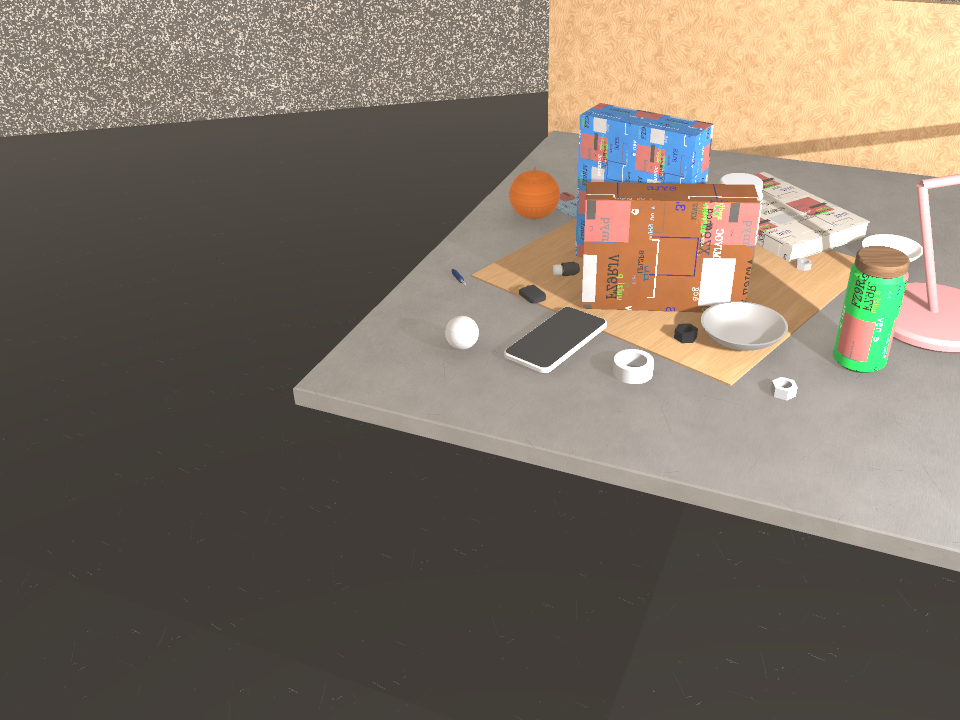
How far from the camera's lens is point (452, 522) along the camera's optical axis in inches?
82.95

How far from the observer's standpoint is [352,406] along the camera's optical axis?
1.119 metres

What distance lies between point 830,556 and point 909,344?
94.0 cm

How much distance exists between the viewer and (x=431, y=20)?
4331 millimetres

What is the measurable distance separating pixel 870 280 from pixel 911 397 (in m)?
0.148

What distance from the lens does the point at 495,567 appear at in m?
1.990

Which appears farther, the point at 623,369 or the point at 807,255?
the point at 807,255

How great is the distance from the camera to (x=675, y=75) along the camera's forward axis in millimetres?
1704

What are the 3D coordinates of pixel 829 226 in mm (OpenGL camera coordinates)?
(522, 199, -1403)

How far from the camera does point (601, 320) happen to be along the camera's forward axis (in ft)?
4.044

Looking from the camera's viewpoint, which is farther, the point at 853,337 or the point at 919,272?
the point at 919,272

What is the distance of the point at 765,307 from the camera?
1.217 m

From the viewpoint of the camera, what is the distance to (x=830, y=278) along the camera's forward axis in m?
1.325

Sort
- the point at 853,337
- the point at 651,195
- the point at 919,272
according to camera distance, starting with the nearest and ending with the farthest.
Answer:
1. the point at 853,337
2. the point at 651,195
3. the point at 919,272

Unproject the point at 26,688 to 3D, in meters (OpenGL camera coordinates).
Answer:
(-0.853, -0.618, -1.767)

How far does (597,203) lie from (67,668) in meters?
1.373

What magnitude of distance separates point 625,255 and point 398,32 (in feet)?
11.318

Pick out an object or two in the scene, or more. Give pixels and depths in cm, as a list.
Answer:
- ball (461, 332): 117.6 cm
